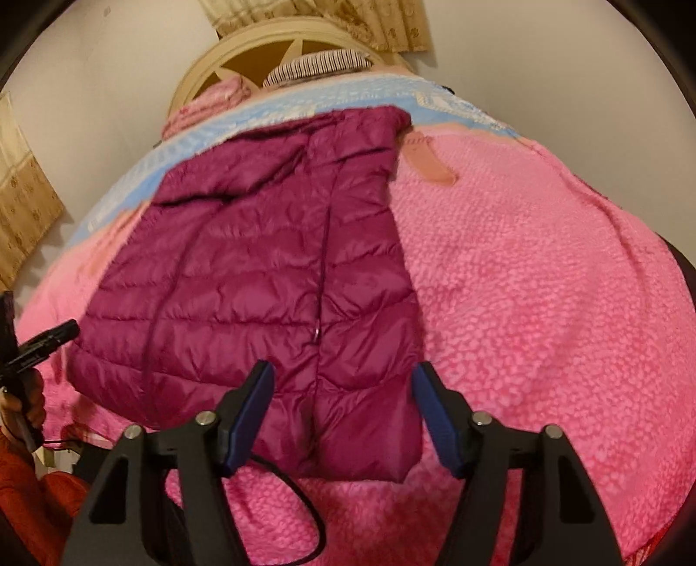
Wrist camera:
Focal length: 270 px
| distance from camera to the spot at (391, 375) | 136 millimeters |
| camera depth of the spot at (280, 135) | 423 millimeters |
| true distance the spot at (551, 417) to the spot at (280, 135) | 539 millimeters |
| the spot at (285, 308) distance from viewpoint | 178 millimeters |
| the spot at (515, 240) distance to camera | 177 millimeters |
